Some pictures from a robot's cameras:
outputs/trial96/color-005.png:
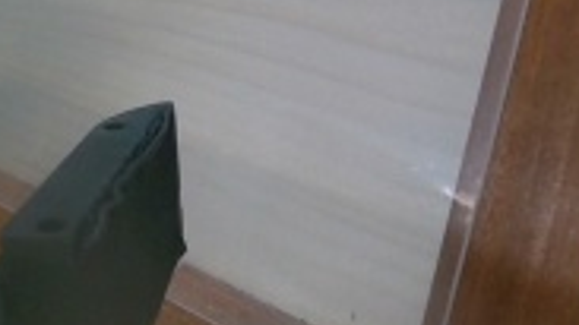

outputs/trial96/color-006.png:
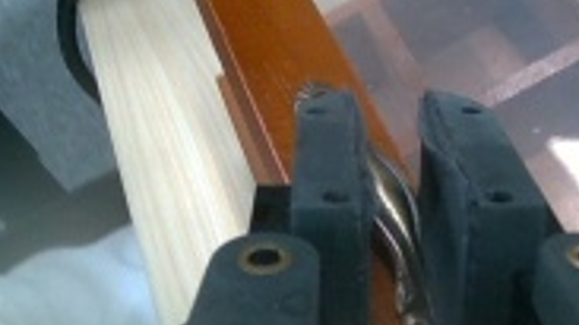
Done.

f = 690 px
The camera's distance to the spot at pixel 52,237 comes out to 0.511 metres.
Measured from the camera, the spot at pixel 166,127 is 0.337 metres away.
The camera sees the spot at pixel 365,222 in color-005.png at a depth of 0.180 metres.
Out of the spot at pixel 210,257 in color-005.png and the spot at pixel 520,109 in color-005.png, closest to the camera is the spot at pixel 520,109 in color-005.png.
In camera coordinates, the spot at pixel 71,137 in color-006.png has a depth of 1.382 metres.
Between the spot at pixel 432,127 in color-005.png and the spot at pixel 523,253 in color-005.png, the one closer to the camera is the spot at pixel 523,253 in color-005.png.
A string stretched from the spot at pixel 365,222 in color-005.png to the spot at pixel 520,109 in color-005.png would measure 0.103 metres.
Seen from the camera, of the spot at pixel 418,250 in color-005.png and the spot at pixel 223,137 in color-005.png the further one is the spot at pixel 223,137 in color-005.png.
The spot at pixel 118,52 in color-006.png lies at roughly 0.373 metres from the camera.
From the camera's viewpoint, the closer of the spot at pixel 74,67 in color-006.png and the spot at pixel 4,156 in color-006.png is the spot at pixel 74,67 in color-006.png.
